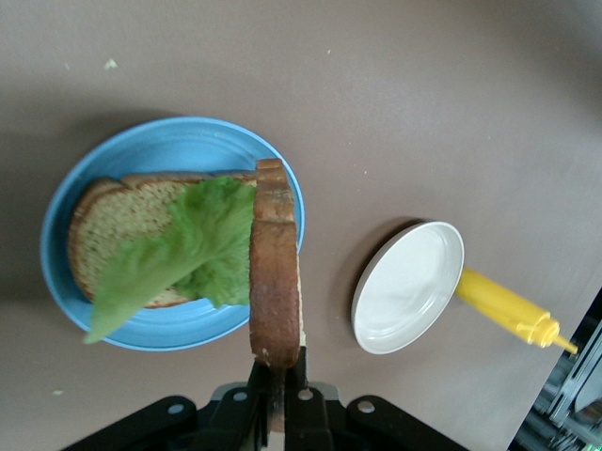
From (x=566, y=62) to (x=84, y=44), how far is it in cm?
60.6

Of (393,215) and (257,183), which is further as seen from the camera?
(393,215)

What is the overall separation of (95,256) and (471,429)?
1.062 metres

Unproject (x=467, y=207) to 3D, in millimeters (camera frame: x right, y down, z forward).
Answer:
(237, -33, 526)

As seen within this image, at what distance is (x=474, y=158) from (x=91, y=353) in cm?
49.1

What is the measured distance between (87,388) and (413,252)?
38.9 cm

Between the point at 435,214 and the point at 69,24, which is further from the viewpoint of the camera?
the point at 435,214

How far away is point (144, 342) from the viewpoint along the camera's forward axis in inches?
11.94

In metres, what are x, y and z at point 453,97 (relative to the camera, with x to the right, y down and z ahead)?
(0.173, -0.154, 0.420)

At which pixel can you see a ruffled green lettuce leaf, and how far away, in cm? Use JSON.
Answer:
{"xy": [188, 244], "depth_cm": 26.1}

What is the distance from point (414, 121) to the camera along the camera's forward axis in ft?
1.316

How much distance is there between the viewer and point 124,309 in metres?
0.241

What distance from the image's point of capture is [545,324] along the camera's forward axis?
1.596 feet

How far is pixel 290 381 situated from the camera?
0.129 meters

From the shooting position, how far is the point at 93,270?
0.259 metres

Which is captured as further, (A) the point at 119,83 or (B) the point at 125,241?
(B) the point at 125,241

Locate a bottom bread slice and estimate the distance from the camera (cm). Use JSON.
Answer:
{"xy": [112, 225], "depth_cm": 25.4}

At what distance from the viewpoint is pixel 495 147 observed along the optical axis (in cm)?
50.4

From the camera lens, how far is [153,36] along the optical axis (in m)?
0.241

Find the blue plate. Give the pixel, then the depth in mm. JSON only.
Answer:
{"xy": [168, 141], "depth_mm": 261}
